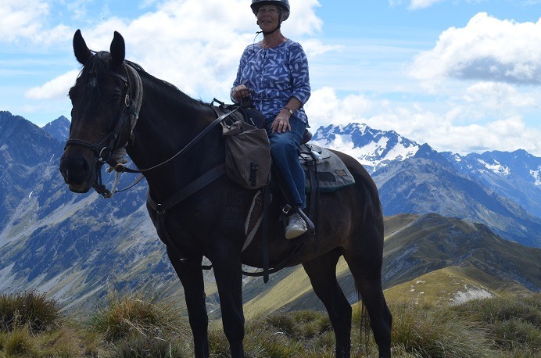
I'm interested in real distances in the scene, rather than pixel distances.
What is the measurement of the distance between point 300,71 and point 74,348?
5.29m

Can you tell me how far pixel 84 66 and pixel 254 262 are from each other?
3150 mm

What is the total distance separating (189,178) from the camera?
22.1 feet

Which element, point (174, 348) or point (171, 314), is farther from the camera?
point (171, 314)

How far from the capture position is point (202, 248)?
675 centimetres

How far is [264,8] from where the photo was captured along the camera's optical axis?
25.3 feet

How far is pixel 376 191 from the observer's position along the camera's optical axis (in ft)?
28.7

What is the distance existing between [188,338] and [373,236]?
3513mm

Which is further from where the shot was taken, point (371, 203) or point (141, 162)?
point (371, 203)

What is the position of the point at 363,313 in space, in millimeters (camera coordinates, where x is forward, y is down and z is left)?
(9262, 2286, -1587)

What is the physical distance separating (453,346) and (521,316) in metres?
6.96

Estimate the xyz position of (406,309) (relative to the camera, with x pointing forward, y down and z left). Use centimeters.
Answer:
(1152, 278, -288)

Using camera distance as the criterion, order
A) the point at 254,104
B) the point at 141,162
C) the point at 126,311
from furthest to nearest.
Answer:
the point at 126,311 > the point at 254,104 > the point at 141,162

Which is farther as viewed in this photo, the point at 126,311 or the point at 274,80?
the point at 126,311

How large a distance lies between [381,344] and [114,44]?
18.9 ft

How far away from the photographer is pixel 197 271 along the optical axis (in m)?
7.33

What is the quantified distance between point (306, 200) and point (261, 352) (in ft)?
9.11

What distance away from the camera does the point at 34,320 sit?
9640 mm

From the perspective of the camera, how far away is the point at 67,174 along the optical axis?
18.4ft

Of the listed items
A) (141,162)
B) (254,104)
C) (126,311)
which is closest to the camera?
(141,162)

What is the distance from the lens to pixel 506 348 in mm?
10723

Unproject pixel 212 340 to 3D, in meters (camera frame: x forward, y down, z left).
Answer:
(9.13, 2.65, 0.95)

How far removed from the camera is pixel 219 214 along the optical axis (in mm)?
6608
